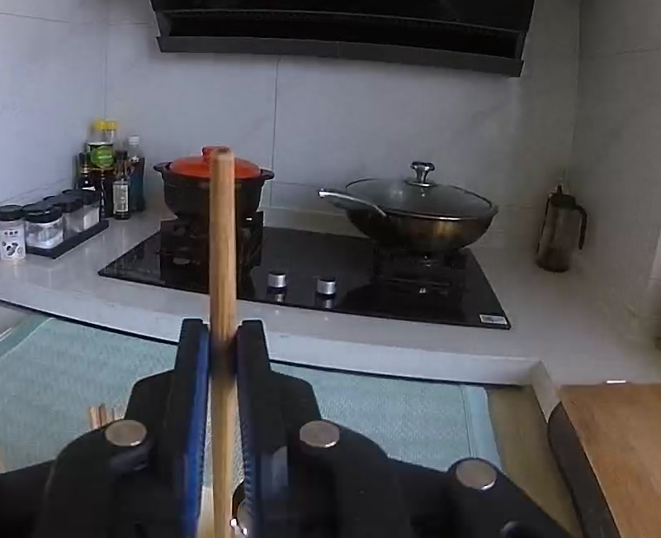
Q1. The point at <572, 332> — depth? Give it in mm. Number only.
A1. 835

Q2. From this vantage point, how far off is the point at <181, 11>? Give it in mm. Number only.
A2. 1020

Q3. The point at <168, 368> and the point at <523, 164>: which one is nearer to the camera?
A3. point at <168, 368>

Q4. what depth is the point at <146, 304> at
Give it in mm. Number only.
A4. 800

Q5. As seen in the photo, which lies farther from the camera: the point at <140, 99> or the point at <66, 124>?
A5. point at <140, 99>

